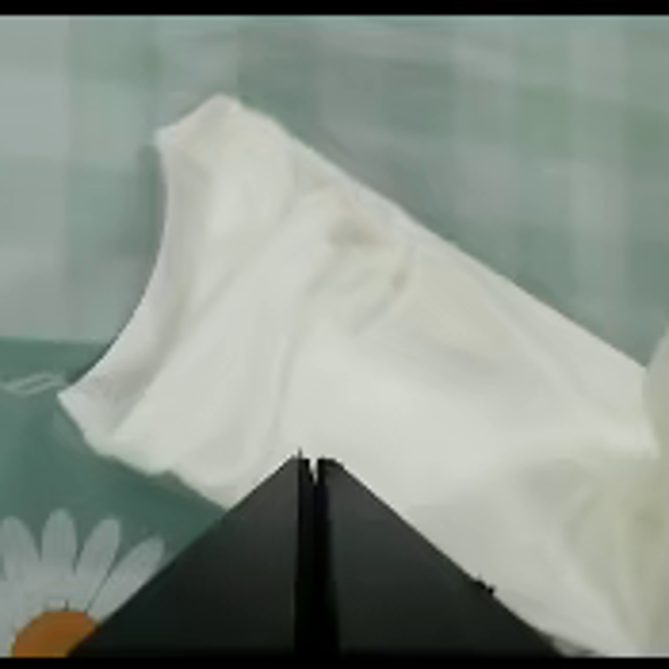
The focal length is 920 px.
- the spot at (196, 269) depth value: 410 millimeters.
- the spot at (292, 426) z distance from camera: 423 millimeters.
- distant one of the spot at (632, 280), the spot at (292, 200): The spot at (632, 280).
- the spot at (151, 147) distance from viewpoint: 406 millimeters.
- the spot at (403, 59) depth (from camera): 470 millimeters.
- dist the spot at (403, 59) to the spot at (196, 269): 159 millimeters.
